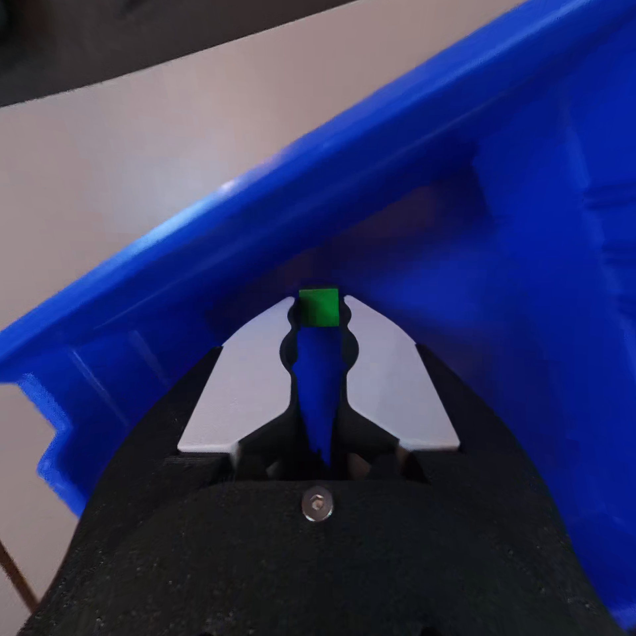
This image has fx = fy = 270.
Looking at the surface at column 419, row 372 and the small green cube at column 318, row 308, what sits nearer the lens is the surface at column 419, row 372.
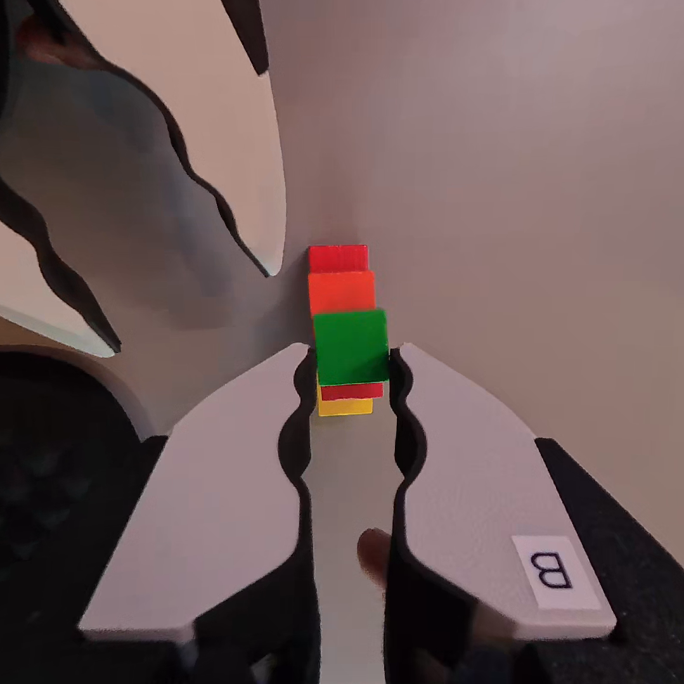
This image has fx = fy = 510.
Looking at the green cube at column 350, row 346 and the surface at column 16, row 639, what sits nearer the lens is the surface at column 16, row 639.
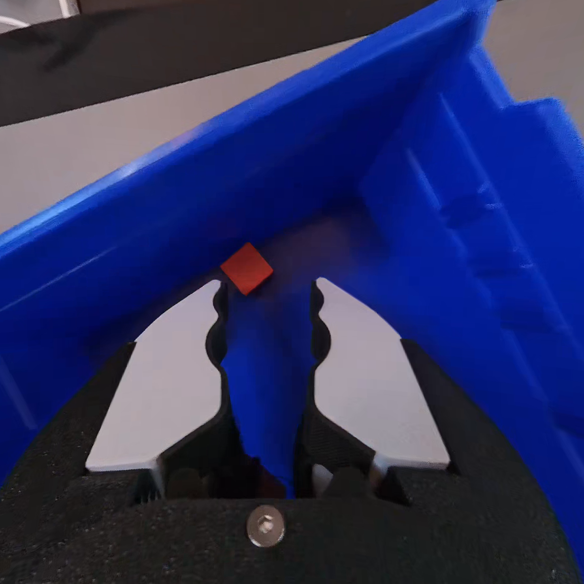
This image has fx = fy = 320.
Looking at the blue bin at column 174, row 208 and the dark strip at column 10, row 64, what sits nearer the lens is the blue bin.
